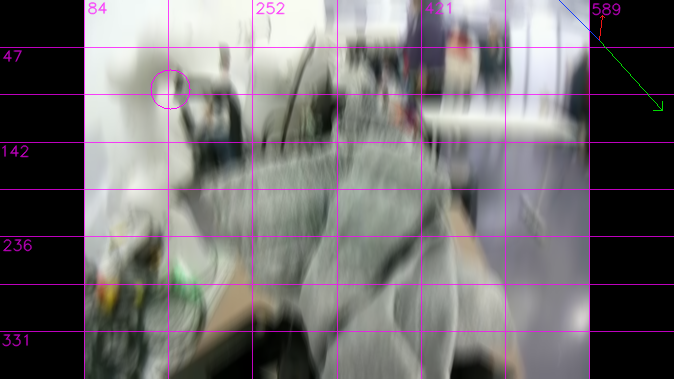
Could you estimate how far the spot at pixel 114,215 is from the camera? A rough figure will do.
0.9 m
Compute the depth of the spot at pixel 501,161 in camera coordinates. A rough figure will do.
3.0 m
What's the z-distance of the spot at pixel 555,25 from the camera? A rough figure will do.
3.1 m
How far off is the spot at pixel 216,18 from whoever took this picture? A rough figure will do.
3.2 m
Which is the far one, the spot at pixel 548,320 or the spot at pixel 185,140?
the spot at pixel 185,140
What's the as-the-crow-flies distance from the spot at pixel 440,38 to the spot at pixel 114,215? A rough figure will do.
2.5 m
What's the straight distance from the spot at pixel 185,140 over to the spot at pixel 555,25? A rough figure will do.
5.8 m
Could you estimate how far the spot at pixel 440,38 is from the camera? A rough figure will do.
2.0 m
